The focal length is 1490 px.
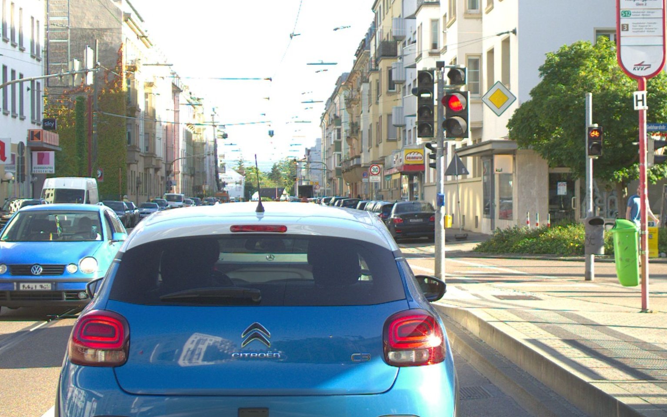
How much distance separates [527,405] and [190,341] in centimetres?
541

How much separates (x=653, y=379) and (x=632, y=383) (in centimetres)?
33

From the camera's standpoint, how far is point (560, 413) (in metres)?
9.73

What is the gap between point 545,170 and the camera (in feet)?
162

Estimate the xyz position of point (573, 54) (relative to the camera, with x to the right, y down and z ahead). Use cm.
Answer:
(675, -431, 4215)

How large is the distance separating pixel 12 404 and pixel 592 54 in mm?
32533

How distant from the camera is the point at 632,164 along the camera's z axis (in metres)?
40.5

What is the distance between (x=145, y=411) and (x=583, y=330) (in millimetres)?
8449

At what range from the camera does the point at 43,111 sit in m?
72.4

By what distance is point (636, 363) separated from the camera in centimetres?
1084

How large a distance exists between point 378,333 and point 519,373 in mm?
6129

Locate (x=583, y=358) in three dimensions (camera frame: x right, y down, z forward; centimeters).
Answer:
(188, 112, 1119)

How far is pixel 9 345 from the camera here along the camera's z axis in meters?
15.5

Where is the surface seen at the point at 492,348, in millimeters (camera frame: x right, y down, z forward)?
(1473, 1290, 13802)

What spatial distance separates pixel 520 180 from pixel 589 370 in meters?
43.1

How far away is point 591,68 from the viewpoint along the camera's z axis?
135ft

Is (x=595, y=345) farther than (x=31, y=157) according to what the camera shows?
No

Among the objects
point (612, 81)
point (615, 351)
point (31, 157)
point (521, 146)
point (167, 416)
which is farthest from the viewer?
point (31, 157)

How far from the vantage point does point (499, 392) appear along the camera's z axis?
461 inches

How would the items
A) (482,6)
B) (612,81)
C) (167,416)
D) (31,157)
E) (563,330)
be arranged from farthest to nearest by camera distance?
(31,157) > (482,6) > (612,81) > (563,330) > (167,416)

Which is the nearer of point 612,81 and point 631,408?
point 631,408

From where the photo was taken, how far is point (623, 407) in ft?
28.6

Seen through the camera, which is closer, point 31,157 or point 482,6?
point 482,6
